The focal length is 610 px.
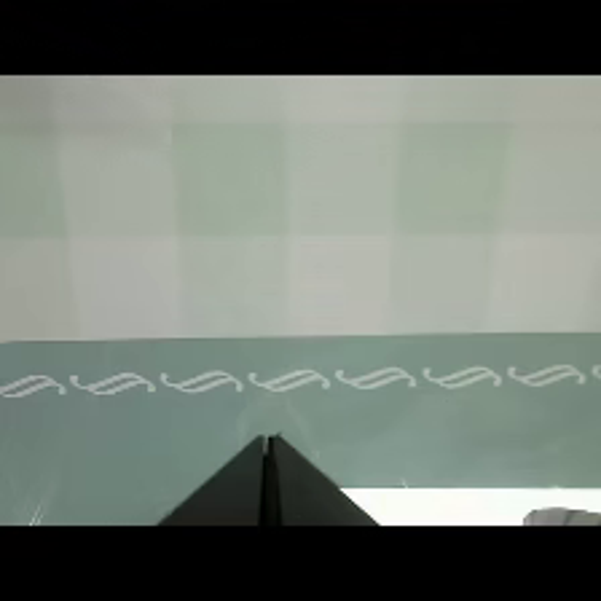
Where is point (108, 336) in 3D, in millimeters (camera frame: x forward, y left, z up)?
(253, 63, -1)

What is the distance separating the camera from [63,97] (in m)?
0.218

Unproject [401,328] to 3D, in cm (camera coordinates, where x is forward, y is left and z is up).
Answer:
(25.9, -5.9, 0.2)

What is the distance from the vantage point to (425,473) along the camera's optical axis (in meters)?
0.286

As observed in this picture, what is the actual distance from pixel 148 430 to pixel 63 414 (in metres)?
0.037

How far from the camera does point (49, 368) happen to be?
258 millimetres

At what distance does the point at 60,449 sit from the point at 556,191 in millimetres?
232

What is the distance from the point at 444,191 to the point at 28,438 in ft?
0.664

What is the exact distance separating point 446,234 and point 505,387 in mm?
77

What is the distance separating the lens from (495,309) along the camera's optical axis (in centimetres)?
25.8

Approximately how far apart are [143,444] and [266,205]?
0.388 ft

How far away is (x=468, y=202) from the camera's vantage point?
0.786 feet

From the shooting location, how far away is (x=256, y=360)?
261 mm

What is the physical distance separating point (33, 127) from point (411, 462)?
21.1cm

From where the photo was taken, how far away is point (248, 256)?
0.244 m

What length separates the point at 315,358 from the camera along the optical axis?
0.859ft

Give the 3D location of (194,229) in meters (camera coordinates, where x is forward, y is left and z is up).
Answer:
(0.238, 0.026, 0.041)

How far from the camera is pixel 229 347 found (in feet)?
0.846
